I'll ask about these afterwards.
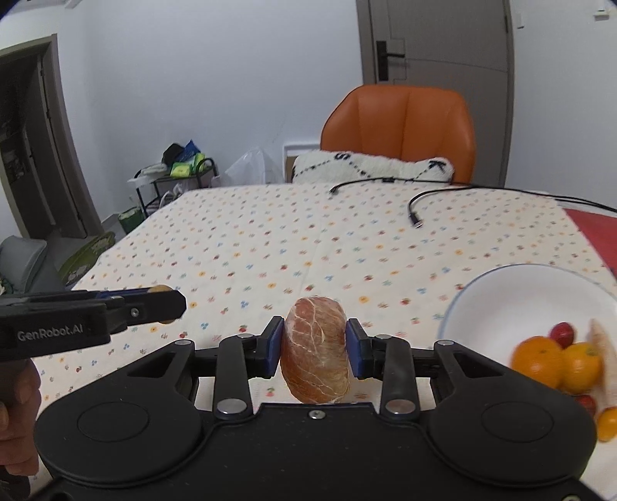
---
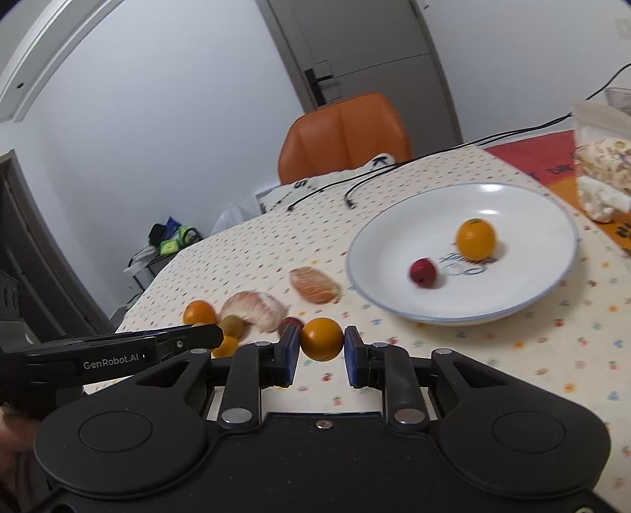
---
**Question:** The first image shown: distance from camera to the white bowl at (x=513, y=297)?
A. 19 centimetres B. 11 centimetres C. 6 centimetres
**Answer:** A. 19 centimetres

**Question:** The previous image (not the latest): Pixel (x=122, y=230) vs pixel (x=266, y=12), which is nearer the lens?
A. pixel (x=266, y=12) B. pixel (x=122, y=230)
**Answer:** A. pixel (x=266, y=12)

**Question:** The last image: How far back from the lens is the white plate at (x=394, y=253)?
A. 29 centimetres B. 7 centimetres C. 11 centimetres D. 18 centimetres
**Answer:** A. 29 centimetres

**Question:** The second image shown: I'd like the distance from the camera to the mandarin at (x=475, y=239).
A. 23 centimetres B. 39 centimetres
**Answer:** A. 23 centimetres

